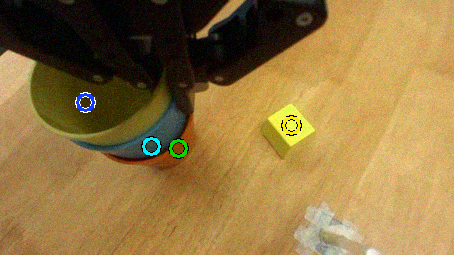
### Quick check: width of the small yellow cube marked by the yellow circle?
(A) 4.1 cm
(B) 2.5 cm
A

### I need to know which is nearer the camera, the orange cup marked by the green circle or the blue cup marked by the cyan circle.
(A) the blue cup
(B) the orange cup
A

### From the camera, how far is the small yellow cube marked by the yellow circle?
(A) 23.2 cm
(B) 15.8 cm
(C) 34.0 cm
A

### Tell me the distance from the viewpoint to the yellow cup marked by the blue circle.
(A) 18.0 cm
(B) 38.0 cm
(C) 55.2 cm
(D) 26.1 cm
A

